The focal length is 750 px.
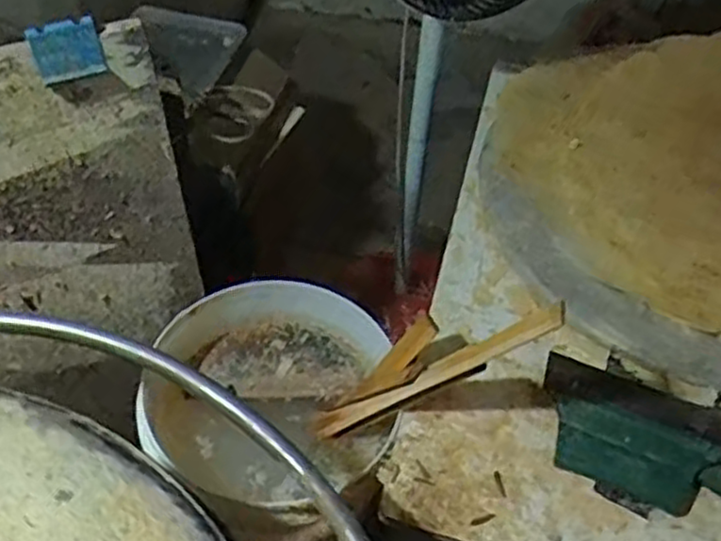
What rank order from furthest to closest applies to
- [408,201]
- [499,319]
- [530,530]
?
[408,201] → [499,319] → [530,530]

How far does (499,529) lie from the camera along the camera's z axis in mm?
720

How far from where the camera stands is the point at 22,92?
0.757 meters

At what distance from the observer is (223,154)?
3.875 ft

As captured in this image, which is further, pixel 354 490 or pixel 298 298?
pixel 298 298

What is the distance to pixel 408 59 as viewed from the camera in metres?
1.202

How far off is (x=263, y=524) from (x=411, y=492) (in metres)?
0.149

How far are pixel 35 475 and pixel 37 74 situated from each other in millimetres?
418

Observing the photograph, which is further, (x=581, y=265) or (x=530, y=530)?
(x=581, y=265)

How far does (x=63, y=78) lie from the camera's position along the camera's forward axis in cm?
76.7

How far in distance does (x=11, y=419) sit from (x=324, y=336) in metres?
0.422

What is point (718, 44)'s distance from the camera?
998 millimetres

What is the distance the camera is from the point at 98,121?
813mm

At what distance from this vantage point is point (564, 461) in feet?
2.516

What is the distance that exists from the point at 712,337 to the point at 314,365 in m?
0.454

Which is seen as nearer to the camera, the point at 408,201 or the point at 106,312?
the point at 106,312

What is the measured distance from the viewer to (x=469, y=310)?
35.11 inches

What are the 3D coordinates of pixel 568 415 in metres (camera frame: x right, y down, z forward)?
(0.217, 0.151, 0.789)

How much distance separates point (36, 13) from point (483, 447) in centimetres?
104.4

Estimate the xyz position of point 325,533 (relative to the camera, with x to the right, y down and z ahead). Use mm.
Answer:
(-26, 196, 556)

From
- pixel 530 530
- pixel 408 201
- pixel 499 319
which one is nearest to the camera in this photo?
pixel 530 530

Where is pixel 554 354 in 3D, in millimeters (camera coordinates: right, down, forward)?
(217, 94, 844)

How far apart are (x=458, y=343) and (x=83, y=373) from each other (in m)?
0.499
